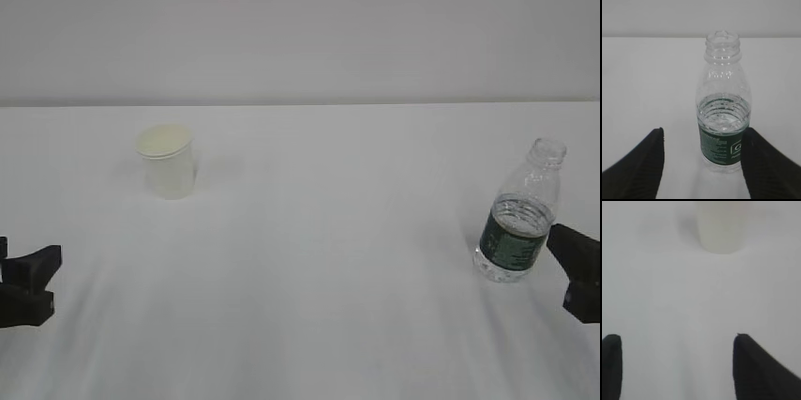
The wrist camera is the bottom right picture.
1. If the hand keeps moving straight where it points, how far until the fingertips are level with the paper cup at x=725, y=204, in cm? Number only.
18.2
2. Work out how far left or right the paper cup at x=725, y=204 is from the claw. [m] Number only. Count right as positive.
0.046
